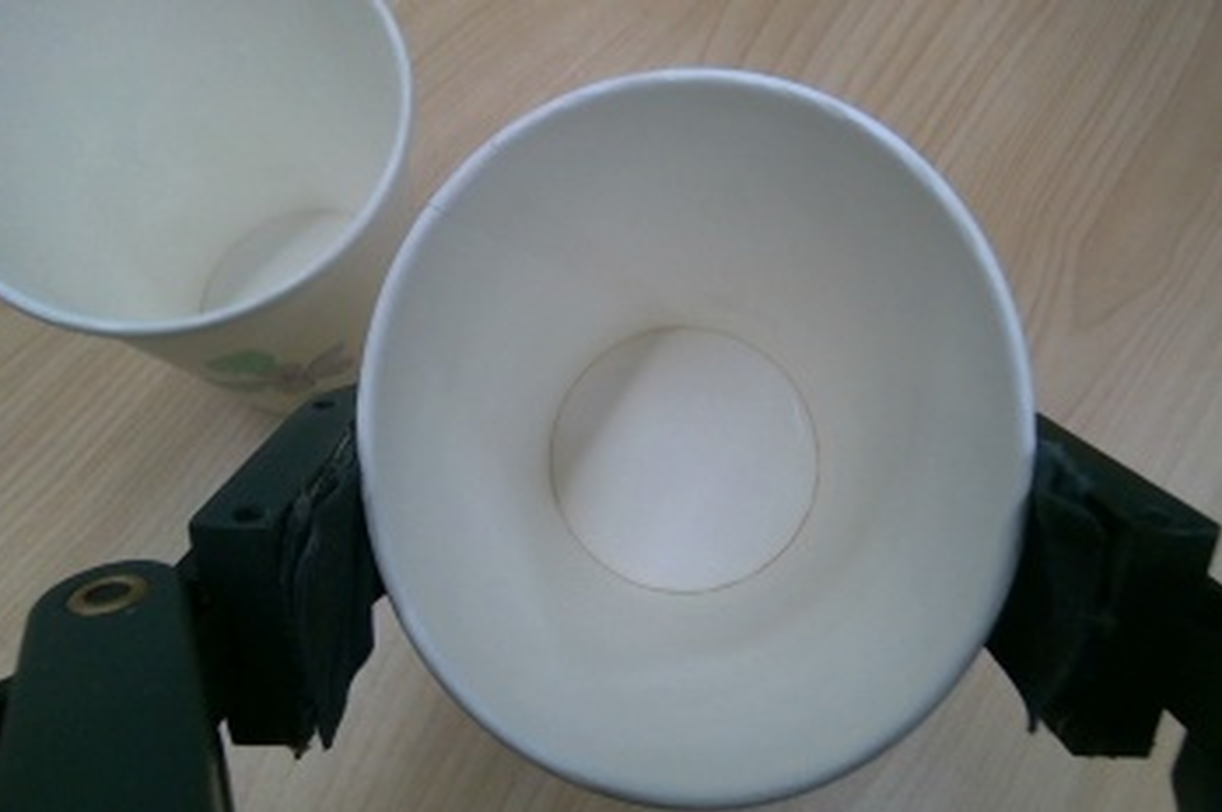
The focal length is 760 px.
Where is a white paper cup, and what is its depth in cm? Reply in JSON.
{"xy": [695, 435], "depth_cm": 13.2}
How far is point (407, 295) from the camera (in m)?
0.086
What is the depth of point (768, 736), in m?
0.080
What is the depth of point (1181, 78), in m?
0.219
